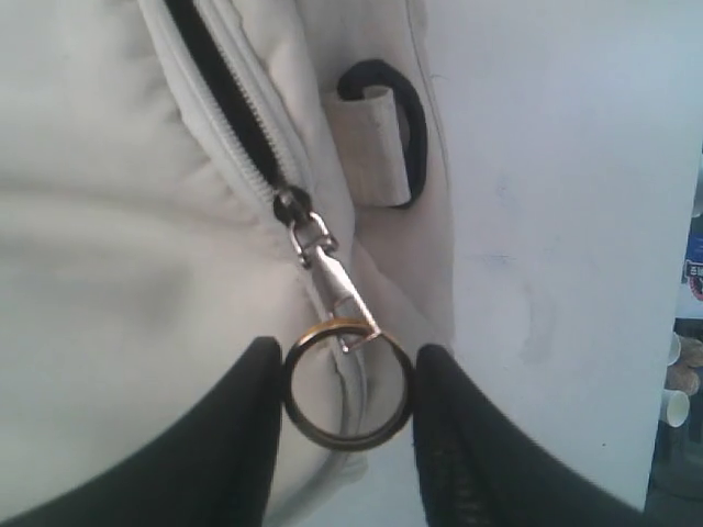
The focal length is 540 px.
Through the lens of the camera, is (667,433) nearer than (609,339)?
No

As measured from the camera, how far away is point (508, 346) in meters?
0.381

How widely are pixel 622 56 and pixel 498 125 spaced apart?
136 millimetres

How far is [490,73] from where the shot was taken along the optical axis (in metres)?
0.374

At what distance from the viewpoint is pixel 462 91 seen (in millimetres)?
365

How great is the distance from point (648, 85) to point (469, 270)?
226 mm

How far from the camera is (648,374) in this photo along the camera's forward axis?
44.1cm

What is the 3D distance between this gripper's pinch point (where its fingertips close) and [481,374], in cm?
27.4

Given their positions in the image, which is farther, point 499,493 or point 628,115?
point 628,115

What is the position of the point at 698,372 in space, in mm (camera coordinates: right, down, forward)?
(824, 311, 1295)

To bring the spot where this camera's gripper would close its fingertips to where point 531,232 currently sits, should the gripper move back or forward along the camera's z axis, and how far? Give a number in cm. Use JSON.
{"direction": "forward", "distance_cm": 26.9}

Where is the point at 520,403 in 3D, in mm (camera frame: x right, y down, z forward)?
(120, 115, 386)

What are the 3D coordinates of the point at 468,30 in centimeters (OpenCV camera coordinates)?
(8.0, -14.2, 36.6)

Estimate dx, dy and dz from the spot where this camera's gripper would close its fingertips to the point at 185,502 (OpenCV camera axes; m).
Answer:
(-0.018, -0.003, -0.060)

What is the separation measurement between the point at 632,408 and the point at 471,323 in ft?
0.567

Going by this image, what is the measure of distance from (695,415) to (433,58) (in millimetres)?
1567

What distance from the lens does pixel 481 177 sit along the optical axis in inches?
14.61

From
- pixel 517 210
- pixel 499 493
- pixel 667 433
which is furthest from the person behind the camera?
pixel 667 433

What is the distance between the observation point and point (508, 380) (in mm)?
382

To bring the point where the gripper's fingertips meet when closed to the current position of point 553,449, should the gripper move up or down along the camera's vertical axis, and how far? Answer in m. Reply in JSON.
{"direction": "down", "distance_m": 0.120}

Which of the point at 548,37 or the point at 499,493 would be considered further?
the point at 548,37

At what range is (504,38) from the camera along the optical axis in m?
0.379

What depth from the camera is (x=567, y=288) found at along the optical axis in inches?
15.90

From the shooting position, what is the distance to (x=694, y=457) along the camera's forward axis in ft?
4.975

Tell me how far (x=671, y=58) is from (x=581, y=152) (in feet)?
0.429

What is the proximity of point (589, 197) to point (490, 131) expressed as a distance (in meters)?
0.102

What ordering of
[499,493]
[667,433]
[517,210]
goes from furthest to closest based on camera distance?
[667,433], [517,210], [499,493]
